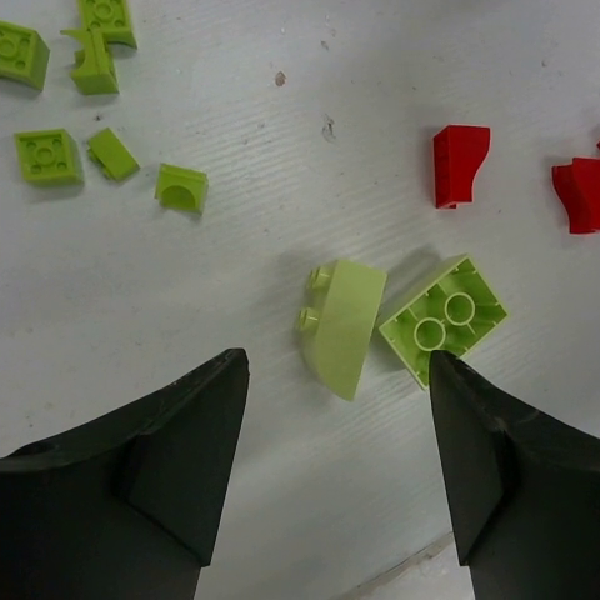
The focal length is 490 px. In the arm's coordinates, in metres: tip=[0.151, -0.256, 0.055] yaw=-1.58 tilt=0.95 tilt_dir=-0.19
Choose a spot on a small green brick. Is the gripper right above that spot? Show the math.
Small green brick: at (13, 53)
Where the gripper would land: (331, 355)
Offset right in the image: about -0.106 m
Offset up in the image: about 0.103 m
Image right, in the arm's axes = (cos(yaw), sin(yaw)) = (cos(-1.58), sin(-1.58)) = (-0.009, -1.000)
Image up, in the arm's axes = (-sin(yaw), cos(yaw)) = (1.000, -0.009)
Move = offset right * image right + offset up * image up = -0.106 * (-0.009, -1.000) + 0.103 * (1.000, -0.009) = (0.104, 0.105) m
New position = tip + move = (0.151, -0.256) + (0.104, 0.105) = (0.255, -0.151) m
Length of the move = sqrt(0.104^2 + 0.105^2) = 0.148 m
Lined up (within 0.02 m)? 0.148 >= 0.02, so no
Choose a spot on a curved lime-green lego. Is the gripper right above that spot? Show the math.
Curved lime-green lego: at (345, 290)
Where the gripper would land: (331, 355)
Offset right in the image: about 0.005 m
Offset up in the image: about 0.023 m
Image right, in the arm's axes = (cos(yaw), sin(yaw)) = (cos(-1.58), sin(-1.58)) = (-0.009, -1.000)
Image up, in the arm's axes = (-sin(yaw), cos(yaw)) = (1.000, -0.009)
Move = offset right * image right + offset up * image up = 0.005 * (-0.009, -1.000) + 0.023 * (1.000, -0.009) = (0.023, -0.005) m
New position = tip + move = (0.151, -0.256) + (0.023, -0.005) = (0.174, -0.261) m
Length of the move = sqrt(0.023^2 + (-0.005)^2) = 0.024 m
Lined up (within 0.02 m)? 0.024 >= 0.02, so no
